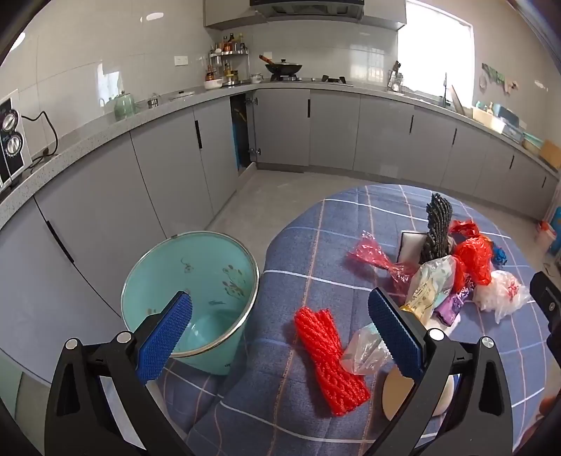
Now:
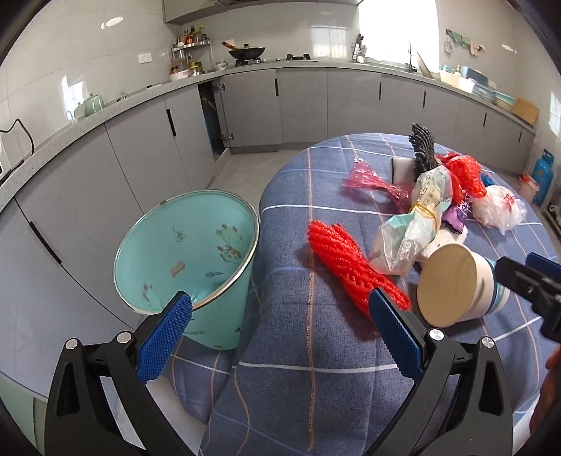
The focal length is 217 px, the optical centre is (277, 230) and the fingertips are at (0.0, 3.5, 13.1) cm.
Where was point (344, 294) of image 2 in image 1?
[315, 377]
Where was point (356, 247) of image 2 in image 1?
[336, 337]
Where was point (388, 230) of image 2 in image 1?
[366, 334]
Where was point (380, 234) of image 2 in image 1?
[357, 337]
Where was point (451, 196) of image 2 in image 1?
[451, 287]
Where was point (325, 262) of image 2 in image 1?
[305, 345]
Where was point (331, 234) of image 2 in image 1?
[314, 326]
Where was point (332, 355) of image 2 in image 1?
[291, 422]
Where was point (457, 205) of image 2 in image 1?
[456, 293]
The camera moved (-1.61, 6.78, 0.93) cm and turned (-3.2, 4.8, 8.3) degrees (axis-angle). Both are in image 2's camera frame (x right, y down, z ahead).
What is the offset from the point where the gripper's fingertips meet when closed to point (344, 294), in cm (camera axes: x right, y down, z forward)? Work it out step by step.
Same point in image 1: (315, 377)
Lens distortion: too large to triangulate
Depth ~ 17.1 cm
Right of the camera ~ 5.7 cm
Down from the camera ~ 5.3 cm
From the fingertips = (right, down, depth) - fingertips = (5.7, 5.3, 17.1) - (0.0, 3.5, 13.1) = (5.7, 1.8, 4.0) cm
Would the fingertips close on that exact spot? no
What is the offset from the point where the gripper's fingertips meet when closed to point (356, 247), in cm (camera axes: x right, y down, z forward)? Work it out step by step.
Same point in image 1: (336, 337)
Lens distortion: too large to triangulate
Depth ~ 18.2 cm
Right of the camera ~ 6.9 cm
Down from the camera ~ 1.4 cm
From the fingertips = (right, down, depth) - fingertips = (6.9, 1.4, 18.2) - (0.0, 3.5, 13.1) = (6.9, -2.1, 5.1) cm
Would the fingertips close on that exact spot? no
